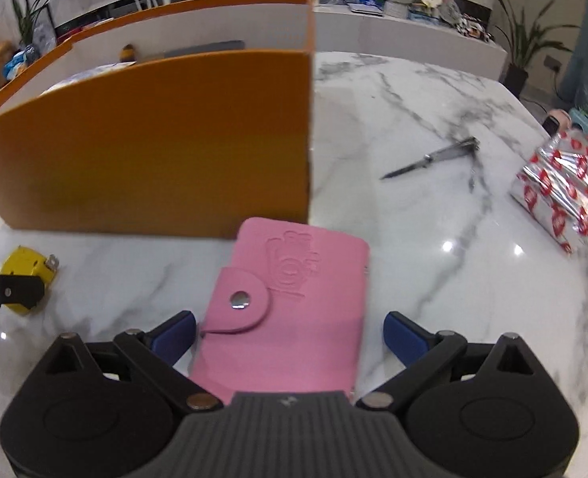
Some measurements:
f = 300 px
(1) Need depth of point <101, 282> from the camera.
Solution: 16.9 centimetres.
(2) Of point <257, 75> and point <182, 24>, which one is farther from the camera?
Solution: Point <182, 24>.
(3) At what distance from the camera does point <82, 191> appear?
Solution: 15.3 centimetres.
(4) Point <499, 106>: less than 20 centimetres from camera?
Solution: No.
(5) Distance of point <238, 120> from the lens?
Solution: 11.9 centimetres.
